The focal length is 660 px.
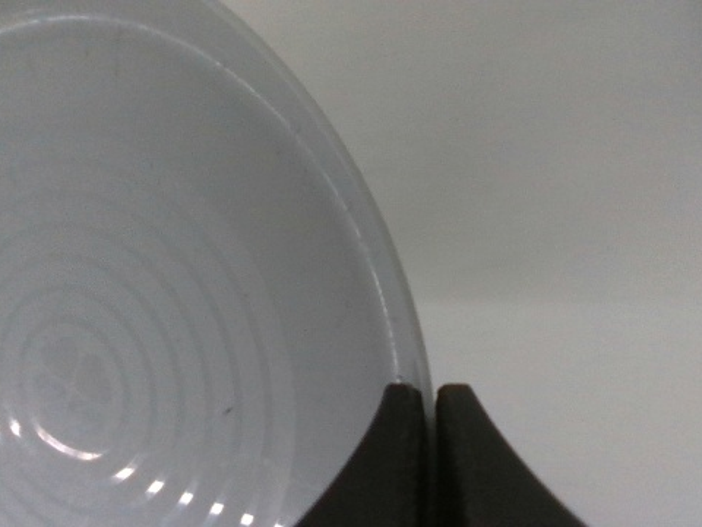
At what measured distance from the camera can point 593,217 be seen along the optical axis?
0.807 ft

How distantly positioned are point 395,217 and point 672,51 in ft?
0.40

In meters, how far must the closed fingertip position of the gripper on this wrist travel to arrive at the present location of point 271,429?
0.04

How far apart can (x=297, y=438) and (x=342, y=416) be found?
11mm

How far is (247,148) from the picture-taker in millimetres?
132

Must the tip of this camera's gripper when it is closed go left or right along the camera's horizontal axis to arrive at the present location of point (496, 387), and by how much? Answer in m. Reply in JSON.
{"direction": "right", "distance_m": 0.042}

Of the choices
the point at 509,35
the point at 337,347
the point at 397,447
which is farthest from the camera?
the point at 509,35

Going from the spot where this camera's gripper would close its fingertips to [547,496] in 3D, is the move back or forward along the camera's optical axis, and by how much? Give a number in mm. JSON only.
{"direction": "back", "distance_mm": 39}

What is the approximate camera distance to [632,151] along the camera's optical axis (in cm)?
24.3

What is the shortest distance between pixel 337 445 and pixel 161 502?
0.04 meters

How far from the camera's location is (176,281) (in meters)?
0.14

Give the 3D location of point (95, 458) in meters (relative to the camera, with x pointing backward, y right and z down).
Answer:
(-0.148, -0.055, 0.042)

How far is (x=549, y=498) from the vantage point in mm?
79

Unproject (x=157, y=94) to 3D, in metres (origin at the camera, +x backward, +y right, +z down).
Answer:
(-0.136, -0.039, -0.034)

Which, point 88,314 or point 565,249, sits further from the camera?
point 565,249

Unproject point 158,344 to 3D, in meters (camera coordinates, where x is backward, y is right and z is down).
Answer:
(-0.142, -0.040, 0.017)

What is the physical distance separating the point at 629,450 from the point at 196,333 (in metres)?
0.17

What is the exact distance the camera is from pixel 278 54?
0.28 m

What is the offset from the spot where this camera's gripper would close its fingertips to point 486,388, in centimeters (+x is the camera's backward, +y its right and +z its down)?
(-13.5, 3.8, 1.7)

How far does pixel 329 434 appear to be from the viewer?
5.26 inches

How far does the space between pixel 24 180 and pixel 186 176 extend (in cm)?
3.6

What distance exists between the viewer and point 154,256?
0.458ft

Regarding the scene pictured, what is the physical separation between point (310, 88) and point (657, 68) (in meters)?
0.14

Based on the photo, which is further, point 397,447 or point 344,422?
point 344,422

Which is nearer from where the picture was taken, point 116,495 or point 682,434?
point 116,495

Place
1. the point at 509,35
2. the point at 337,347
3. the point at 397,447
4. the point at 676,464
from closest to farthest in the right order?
1. the point at 397,447
2. the point at 337,347
3. the point at 676,464
4. the point at 509,35

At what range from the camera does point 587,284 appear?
245mm
